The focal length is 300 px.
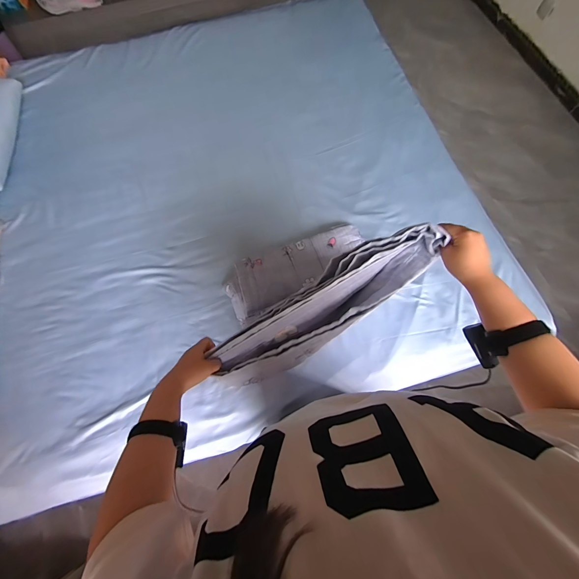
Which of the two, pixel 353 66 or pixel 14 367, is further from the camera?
pixel 353 66

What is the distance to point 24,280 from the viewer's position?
1042mm

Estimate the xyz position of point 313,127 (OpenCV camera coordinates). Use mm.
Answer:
(105, -698, 1287)

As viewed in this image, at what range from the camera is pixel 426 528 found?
0.189 meters

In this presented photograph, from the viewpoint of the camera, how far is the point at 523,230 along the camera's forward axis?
1.512 m

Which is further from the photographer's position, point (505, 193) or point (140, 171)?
point (505, 193)

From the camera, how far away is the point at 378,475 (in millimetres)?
225

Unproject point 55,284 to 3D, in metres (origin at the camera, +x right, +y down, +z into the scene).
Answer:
(-0.827, -0.018, 1.055)

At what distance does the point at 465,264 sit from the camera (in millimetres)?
465

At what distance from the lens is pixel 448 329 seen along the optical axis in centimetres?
92.5

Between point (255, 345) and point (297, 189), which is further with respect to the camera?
point (297, 189)

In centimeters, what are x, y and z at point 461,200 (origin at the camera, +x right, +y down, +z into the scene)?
(64.4, -33.1, 111.6)

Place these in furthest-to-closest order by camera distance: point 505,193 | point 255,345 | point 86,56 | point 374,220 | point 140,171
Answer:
point 505,193
point 86,56
point 140,171
point 374,220
point 255,345

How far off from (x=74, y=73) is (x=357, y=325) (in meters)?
1.637

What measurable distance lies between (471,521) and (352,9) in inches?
76.97

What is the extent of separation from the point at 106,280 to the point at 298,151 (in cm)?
89.2

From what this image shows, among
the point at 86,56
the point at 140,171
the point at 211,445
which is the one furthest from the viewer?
the point at 86,56

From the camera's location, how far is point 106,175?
1214mm

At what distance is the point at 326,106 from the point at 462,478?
4.805ft

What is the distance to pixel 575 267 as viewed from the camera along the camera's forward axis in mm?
1408

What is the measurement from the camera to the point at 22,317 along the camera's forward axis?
38.64 inches

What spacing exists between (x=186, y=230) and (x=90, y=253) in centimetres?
36.0

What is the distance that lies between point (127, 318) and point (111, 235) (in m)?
0.345
